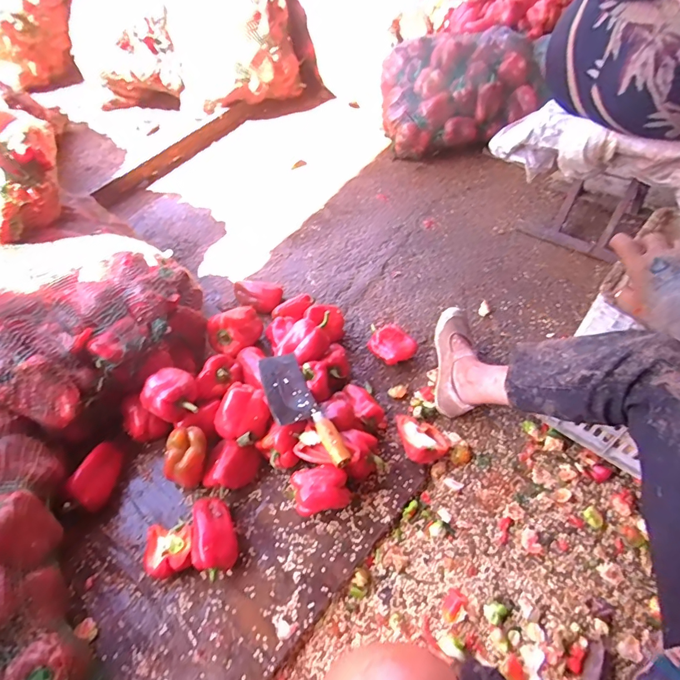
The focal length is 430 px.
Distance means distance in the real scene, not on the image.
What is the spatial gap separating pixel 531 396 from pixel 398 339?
13.16 inches

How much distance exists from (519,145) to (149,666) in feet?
4.176

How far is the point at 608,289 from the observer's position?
24.52 inches

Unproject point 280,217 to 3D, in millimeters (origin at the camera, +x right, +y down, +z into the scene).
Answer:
(-198, -406, 1421)

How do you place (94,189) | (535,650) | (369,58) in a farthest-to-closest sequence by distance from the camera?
1. (369,58)
2. (94,189)
3. (535,650)

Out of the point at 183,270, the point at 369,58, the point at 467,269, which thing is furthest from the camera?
the point at 369,58

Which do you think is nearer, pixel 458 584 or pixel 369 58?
pixel 458 584

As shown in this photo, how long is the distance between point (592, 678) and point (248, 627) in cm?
48.8

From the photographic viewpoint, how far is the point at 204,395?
32.06 inches

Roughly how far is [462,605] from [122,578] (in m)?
0.546

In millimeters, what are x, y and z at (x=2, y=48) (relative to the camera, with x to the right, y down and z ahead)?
(-1529, -1320, 1945)

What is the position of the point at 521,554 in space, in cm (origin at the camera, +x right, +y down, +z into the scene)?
(30.1, 35.4, 71.0)

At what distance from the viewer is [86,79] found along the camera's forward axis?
1.889 m

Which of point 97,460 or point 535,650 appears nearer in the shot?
point 535,650

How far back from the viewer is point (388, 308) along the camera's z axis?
1.083m

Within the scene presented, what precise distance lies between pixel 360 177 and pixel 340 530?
118.3 cm

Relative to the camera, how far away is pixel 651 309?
45.3cm

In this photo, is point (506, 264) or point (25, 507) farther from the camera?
point (506, 264)

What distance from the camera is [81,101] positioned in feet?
6.242

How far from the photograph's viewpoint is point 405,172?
1486mm

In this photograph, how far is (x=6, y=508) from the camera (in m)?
0.625

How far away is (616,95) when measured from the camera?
0.869 metres

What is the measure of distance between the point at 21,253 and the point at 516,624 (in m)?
1.123
